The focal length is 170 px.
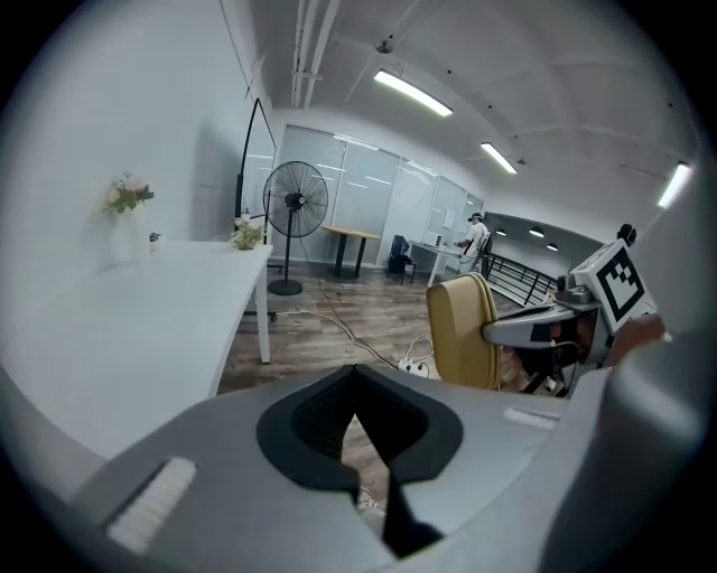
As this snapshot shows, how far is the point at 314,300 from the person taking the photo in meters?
1.897

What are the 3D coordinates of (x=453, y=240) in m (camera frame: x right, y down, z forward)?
(2.712, -1.273, 4.225)

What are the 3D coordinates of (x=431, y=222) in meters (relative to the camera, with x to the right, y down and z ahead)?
(1.861, -1.554, 3.765)

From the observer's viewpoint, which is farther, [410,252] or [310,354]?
[410,252]

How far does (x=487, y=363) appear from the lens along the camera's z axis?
165 mm

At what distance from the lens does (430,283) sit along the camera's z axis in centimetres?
321.2

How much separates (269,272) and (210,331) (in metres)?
2.343

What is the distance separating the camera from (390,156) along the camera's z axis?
2.833m

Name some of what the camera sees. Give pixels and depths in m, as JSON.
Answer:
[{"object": "container", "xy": [465, 335], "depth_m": 0.179}]

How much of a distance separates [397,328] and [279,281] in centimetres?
154.3

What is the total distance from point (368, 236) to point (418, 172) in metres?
2.236

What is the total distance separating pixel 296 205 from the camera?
5.294 feet

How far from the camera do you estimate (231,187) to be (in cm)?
131.1

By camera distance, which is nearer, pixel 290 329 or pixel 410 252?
pixel 290 329

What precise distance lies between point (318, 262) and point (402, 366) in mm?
2592

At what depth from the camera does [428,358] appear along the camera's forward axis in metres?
1.340

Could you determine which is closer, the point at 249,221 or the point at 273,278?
the point at 249,221

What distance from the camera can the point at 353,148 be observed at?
258.7 cm
